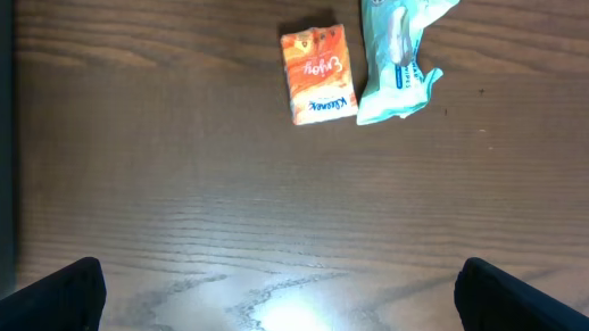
Give me the fingertip distance to the small orange packet. Answer in mm. Answer: 220 millimetres
How far ahead of the fingertips, in the direction they point, is the teal wrapper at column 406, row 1? Answer in mm. Answer: 234 millimetres
To get my fingers lined up with the teal wrapper, which way and how far do I move sideways? Answer in mm. Answer: right 98 millimetres
wrist view, fingers at the teal wrapper, up or down? Answer: up
